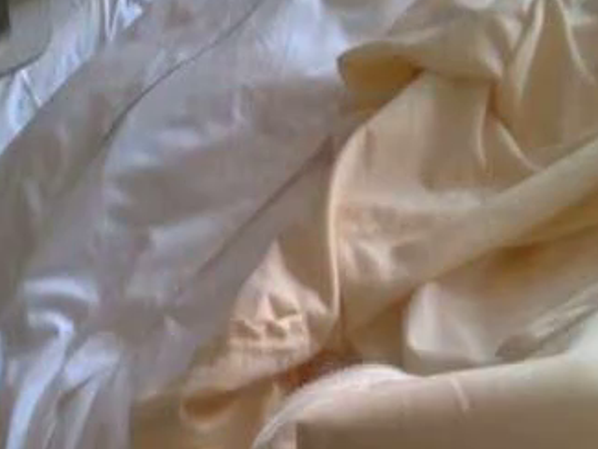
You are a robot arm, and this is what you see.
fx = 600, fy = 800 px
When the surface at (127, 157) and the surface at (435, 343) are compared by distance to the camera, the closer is the surface at (435, 343).
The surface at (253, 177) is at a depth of 60.2 centimetres.
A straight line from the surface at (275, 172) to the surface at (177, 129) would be 10.2 centimetres long.
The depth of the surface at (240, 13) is 74.7 centimetres.
